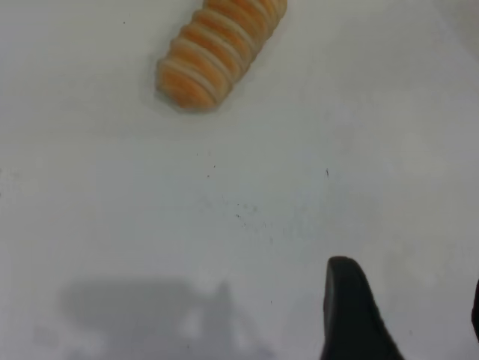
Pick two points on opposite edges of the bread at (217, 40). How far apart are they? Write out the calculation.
Real size ≈ 6.2 cm
Opposite edges: (191, 19), (249, 67)
Size in pixels = √((249 − 191)² + (67 − 19)²) = 75 px
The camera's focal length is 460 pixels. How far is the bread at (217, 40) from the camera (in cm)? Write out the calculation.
Distance = focal length × real size / size in pixels = 460 × 6.2 / 75 = 38.0 cm
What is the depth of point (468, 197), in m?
0.43
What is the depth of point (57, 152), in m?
0.37
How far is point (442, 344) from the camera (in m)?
0.40
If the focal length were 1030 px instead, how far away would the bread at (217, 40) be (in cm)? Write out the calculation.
Distance = focal length × real size / size in pixels = 1030 × 6.2 / 75 = 85.1 cm
